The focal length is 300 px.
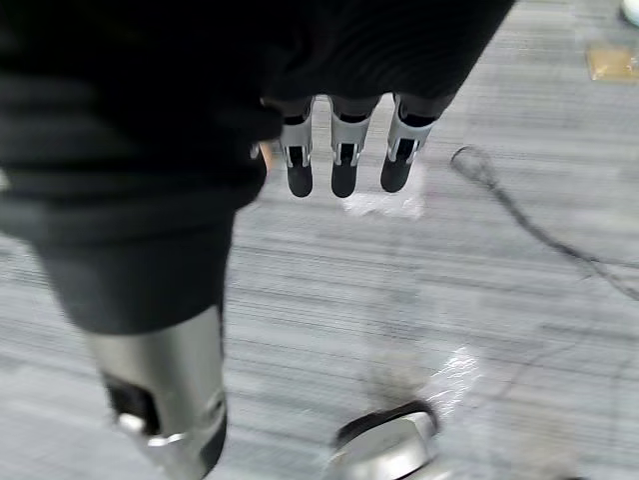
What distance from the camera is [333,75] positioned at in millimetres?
68

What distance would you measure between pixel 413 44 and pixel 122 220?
2.63 inches

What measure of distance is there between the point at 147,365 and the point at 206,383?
15mm

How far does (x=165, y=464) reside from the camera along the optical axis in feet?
0.242

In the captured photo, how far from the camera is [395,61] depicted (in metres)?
0.067

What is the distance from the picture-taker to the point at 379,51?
64 mm

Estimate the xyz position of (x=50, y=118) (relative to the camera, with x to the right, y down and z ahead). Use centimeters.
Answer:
(-3.9, -2.0, 4.4)

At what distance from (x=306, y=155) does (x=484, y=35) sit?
0.111 meters

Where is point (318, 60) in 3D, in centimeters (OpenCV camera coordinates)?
(0.1, -3.9, 6.2)

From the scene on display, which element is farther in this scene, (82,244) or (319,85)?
(319,85)

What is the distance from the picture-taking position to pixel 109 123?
0.152ft

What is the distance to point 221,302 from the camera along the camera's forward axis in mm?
72

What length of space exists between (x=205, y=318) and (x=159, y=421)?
25 millimetres

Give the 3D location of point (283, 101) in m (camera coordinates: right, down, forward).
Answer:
(-0.007, -0.038, 0.077)

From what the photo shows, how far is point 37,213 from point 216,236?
29 millimetres

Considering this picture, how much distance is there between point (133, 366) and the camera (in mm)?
62

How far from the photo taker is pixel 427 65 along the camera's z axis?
70 mm

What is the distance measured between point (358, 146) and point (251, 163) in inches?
4.66

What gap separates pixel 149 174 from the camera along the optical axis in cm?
5.1

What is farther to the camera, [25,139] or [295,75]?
[295,75]
